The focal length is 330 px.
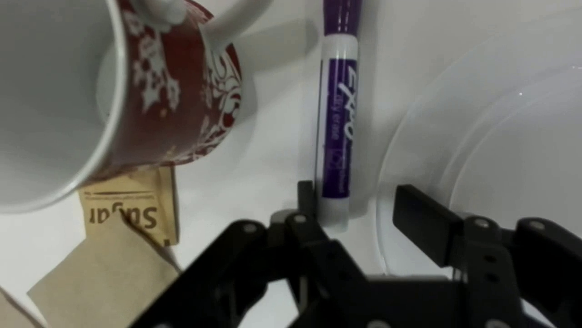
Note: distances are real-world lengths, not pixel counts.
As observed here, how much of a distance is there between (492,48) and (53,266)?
28.7 cm

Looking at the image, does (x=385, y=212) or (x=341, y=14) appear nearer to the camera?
(x=341, y=14)

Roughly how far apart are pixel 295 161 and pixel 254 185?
2.7cm

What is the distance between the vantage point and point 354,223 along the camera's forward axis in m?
0.18

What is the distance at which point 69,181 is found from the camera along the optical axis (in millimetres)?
90

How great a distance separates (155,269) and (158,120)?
134mm

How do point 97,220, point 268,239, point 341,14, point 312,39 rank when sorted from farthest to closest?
point 97,220, point 312,39, point 341,14, point 268,239

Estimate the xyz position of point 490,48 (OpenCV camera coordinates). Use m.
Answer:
(0.090, -0.053, 0.153)

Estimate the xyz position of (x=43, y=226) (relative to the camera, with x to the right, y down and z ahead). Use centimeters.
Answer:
(-16.4, 4.0, 21.9)

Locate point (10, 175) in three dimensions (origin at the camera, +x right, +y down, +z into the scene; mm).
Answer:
(-98, 4, 116)

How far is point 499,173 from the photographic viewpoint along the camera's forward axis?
161mm

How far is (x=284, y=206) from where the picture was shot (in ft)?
0.60

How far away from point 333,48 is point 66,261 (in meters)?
0.21

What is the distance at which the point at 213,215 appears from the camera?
0.19 m

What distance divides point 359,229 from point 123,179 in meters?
0.14

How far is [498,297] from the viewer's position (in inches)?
3.06

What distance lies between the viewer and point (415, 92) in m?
0.16

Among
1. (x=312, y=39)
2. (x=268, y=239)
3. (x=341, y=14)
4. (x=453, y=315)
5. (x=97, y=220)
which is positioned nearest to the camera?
(x=453, y=315)

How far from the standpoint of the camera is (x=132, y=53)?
0.09 meters

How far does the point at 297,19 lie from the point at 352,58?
0.04m

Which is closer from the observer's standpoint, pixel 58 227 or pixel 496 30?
pixel 496 30

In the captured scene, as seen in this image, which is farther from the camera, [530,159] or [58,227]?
[58,227]

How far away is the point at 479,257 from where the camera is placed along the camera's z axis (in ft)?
0.31
